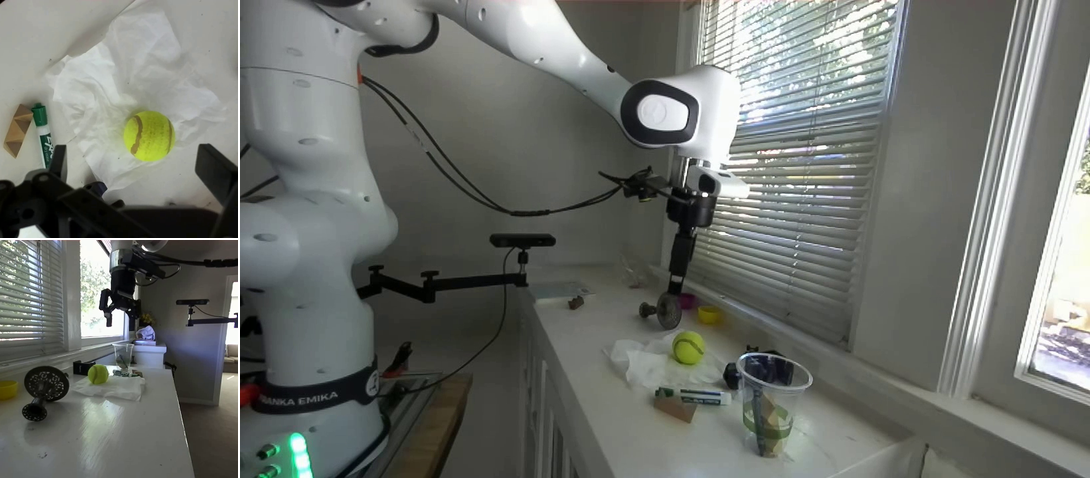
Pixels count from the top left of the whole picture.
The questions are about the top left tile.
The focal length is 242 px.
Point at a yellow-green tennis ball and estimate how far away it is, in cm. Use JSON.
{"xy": [149, 136], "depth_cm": 27.7}
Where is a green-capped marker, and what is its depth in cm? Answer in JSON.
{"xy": [45, 142], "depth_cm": 30.5}
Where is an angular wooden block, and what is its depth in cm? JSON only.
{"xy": [17, 132], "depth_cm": 29.5}
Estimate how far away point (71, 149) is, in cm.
32.9
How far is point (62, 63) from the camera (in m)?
0.295
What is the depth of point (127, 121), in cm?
32.1
